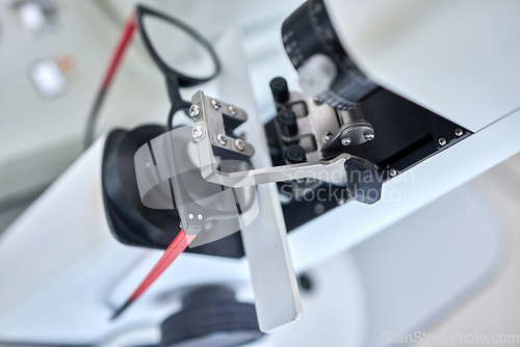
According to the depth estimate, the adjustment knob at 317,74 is 14.3 in from the camera.
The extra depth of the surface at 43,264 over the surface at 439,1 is 6.5 in.
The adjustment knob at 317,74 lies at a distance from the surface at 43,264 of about 11.4 in.
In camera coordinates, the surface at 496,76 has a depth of 14.8 in.
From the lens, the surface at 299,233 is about 19.1 in away.
